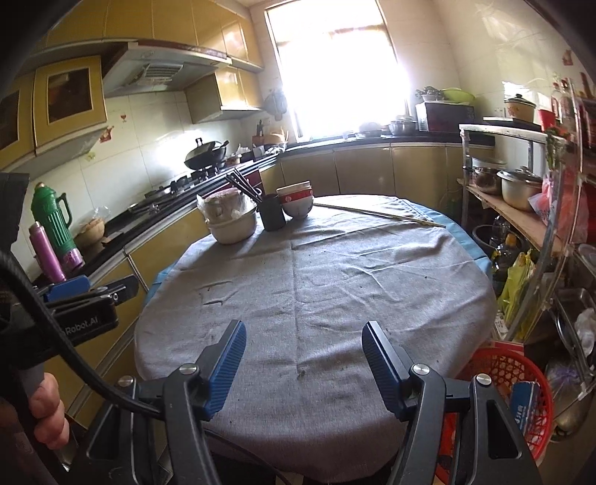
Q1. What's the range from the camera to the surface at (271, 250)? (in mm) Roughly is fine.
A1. The distance between the lens and the surface at (271, 250) is 606 mm.

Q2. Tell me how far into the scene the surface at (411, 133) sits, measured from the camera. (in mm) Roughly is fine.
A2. From where the picture was taken, the surface at (411, 133) is about 1567 mm away.

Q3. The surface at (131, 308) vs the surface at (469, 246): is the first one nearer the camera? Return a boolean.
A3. false

